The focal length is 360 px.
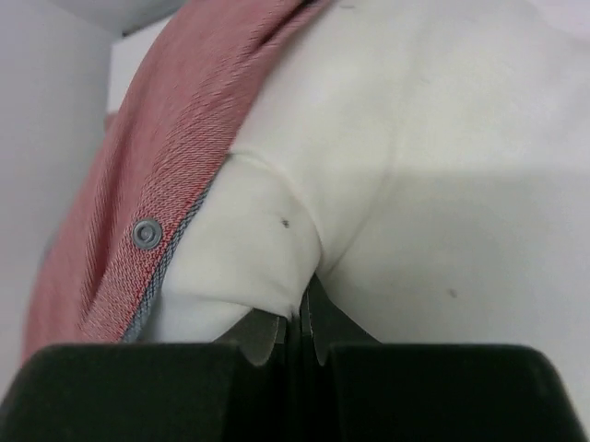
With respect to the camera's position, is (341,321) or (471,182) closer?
(341,321)

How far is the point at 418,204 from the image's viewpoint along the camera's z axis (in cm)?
16.2

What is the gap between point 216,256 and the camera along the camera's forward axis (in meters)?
0.113

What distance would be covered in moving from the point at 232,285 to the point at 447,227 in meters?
0.099

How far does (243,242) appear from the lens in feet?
0.377

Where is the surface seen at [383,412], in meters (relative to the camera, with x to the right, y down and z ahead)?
(0.007, 0.016, 0.030)

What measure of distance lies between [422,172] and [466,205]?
0.024 meters

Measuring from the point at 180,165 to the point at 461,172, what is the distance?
0.384 feet

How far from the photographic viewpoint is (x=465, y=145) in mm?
159

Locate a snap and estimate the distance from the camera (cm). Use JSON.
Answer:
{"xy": [147, 233], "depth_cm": 11.7}

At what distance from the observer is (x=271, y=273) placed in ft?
0.367

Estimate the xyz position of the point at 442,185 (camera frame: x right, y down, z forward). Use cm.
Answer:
(6.5, -1.8, 15.9)

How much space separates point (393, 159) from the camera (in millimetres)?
165

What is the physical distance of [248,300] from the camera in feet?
0.354

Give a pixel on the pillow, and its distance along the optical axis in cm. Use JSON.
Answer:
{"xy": [424, 138], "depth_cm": 16.4}

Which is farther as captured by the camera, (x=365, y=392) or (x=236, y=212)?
(x=236, y=212)

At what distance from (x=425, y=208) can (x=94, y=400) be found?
0.152 meters

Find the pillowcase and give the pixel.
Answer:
(138, 175)

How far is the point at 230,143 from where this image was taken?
127mm

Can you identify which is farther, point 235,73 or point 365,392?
point 235,73
